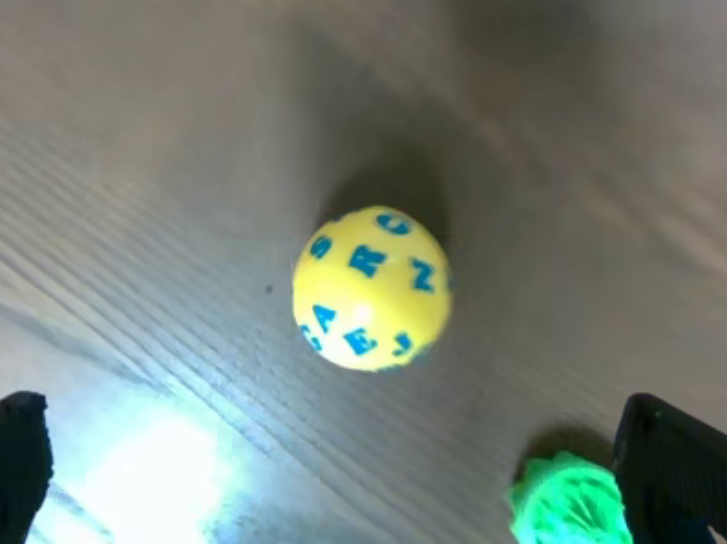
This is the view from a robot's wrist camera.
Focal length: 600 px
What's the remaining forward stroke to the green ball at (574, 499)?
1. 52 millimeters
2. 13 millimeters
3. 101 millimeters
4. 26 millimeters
3
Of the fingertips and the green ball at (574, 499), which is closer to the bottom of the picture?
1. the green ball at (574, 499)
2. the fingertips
1
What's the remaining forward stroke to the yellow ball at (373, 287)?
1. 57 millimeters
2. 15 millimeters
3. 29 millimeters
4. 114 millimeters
4
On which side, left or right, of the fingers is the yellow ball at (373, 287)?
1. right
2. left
1
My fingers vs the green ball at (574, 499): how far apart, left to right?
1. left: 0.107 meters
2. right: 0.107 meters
2
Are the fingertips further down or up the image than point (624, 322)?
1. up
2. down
2
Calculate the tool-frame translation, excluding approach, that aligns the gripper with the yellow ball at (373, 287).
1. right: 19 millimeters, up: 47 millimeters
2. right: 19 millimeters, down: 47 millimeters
2
